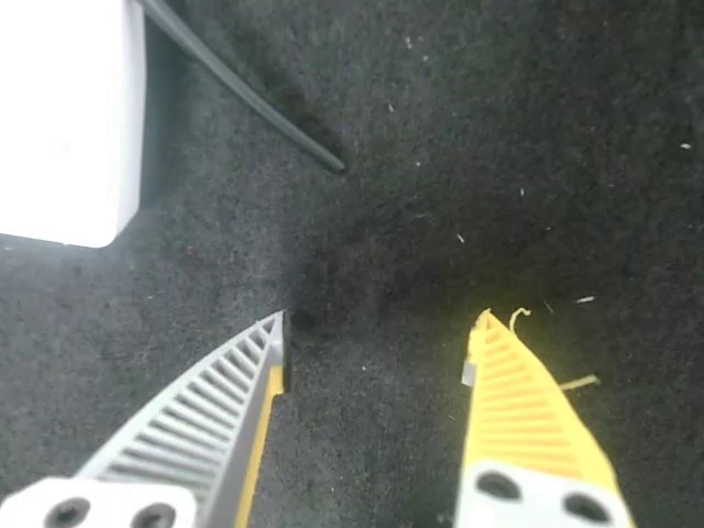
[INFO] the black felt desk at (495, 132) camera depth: 4.5 inches
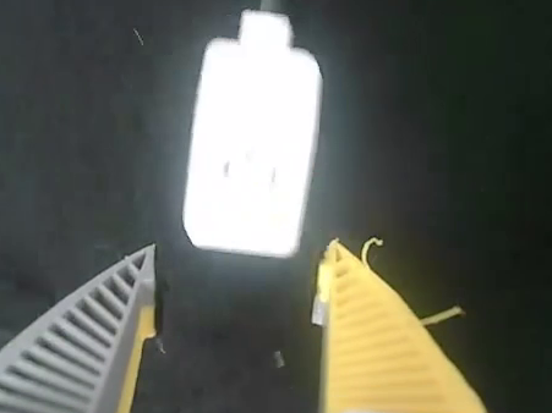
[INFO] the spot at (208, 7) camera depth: 5.6 inches
